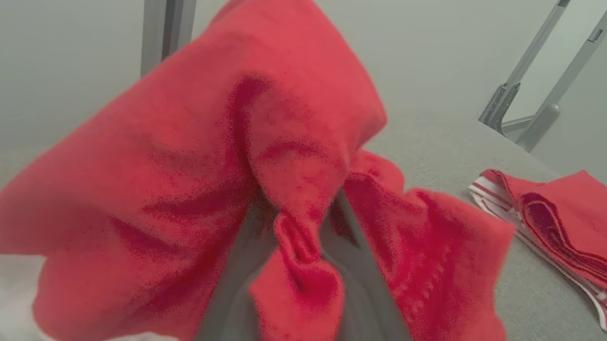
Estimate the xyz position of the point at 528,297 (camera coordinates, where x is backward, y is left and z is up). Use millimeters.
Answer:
(-307, -168, -95)

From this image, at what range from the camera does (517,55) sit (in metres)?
1.097

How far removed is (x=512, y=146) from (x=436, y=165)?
0.186 meters

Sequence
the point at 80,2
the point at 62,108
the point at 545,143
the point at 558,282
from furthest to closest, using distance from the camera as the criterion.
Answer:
the point at 545,143
the point at 62,108
the point at 80,2
the point at 558,282

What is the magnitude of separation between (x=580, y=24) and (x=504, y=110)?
297 mm

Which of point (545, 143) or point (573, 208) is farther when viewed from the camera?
point (545, 143)

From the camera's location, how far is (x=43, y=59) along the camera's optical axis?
0.500 m

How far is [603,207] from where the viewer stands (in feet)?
1.228

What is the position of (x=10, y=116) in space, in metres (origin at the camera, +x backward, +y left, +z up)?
(-0.523, 0.376, 0.070)

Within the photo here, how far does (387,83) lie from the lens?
895 millimetres

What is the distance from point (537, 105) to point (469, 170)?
2.789 ft

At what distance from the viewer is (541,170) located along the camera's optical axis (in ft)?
1.679

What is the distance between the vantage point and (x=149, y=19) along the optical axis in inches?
21.33

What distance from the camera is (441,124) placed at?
528mm

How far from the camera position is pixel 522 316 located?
289 millimetres

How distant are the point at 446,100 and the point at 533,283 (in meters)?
0.815

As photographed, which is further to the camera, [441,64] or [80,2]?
[441,64]

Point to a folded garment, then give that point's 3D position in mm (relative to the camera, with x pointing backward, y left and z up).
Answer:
[598,246], at (-340, -247, -63)
